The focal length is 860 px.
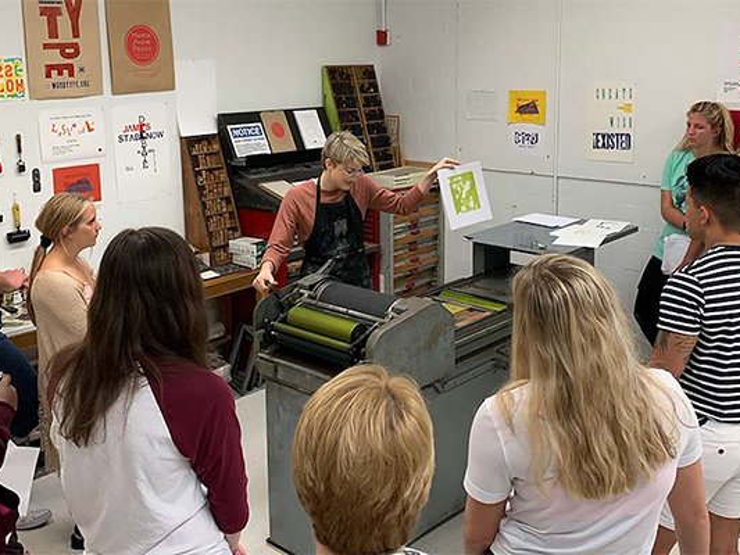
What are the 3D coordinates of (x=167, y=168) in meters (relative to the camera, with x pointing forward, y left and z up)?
(5.22, 1.24, 0.66)

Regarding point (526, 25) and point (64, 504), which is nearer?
point (64, 504)

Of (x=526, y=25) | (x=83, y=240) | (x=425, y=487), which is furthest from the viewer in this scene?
(x=526, y=25)

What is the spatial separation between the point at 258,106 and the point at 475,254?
7.45 feet

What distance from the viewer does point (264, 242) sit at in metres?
5.28

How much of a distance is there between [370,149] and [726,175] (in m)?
3.96

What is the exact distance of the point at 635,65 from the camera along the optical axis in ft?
17.0

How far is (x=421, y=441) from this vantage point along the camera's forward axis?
1.44 m

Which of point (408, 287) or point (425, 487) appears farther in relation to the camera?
point (408, 287)

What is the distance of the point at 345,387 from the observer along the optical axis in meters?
1.49

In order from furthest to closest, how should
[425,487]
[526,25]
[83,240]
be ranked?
[526,25] → [83,240] → [425,487]

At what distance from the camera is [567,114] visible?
218 inches

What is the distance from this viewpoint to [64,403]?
189cm

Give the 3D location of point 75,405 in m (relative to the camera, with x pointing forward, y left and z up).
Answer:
(1.87, 0.64, -0.28)

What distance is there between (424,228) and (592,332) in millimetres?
4466

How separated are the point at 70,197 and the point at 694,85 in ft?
11.7

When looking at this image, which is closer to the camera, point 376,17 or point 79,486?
point 79,486

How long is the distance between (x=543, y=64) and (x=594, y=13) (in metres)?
0.46

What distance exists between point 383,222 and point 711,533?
3586 mm

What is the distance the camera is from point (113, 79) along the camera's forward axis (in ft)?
15.9

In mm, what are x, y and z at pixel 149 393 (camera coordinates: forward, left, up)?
(1839, 474, -249)

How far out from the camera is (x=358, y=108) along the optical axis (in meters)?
6.25

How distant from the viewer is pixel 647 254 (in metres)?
5.32
